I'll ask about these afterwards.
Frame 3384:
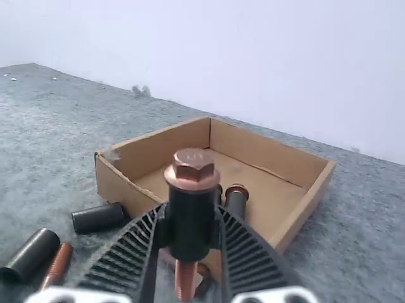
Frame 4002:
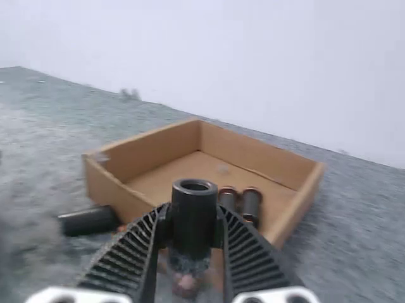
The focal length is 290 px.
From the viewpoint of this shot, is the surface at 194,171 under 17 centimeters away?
no

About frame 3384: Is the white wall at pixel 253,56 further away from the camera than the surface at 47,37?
no

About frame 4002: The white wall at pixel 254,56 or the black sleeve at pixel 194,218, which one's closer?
the black sleeve

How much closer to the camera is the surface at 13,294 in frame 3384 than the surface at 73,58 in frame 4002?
37.7 centimeters

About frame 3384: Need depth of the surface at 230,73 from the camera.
44.0 centimeters

